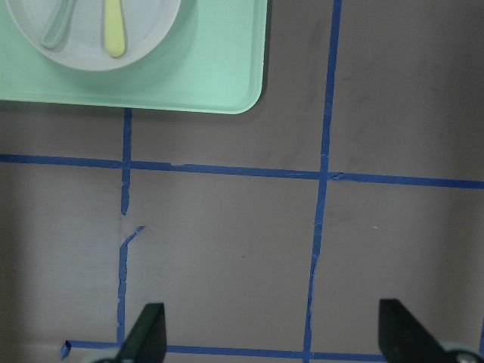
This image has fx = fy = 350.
Operator: what's the in-plane offset to the mint-green rectangular tray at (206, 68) from the tool tip's line
Robot: Move the gripper 0.06 metres left and 0.17 metres up.
Operator: What's the distance to the mint-green rectangular tray from the camera position?
Robot: The camera is 0.41 metres from the mint-green rectangular tray.
Operator: On which side, left or right, of the fingers is the grey-green spoon?
Robot: left
Operator: Quick one: in the hand's frame, is the grey-green spoon up or down from the tool line, and how far?
Robot: Offset is 0.20 metres up.
Operator: How far into the scene is the grey-green spoon, counting from the camera?
Robot: 0.41 metres, roughly.
